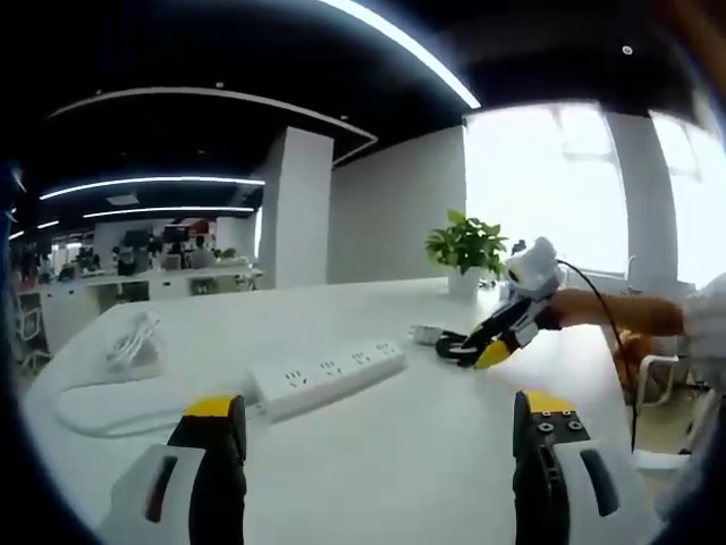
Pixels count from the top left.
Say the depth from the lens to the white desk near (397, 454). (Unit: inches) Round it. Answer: Relative to the camera, the white desk near (397, 454) sits at a depth of 6 in.
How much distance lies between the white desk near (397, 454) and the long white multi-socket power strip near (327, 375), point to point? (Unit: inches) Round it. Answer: The distance separating the white desk near (397, 454) and the long white multi-socket power strip near (327, 375) is roughly 5 in.
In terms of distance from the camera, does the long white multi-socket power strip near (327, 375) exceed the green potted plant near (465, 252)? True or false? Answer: False
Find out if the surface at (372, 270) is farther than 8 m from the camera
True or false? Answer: False
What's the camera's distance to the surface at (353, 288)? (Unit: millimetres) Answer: Looking through the camera, the surface at (353, 288) is about 1081 mm away.
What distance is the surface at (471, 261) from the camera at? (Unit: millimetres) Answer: The camera is separated from the surface at (471, 261) by 906 mm.
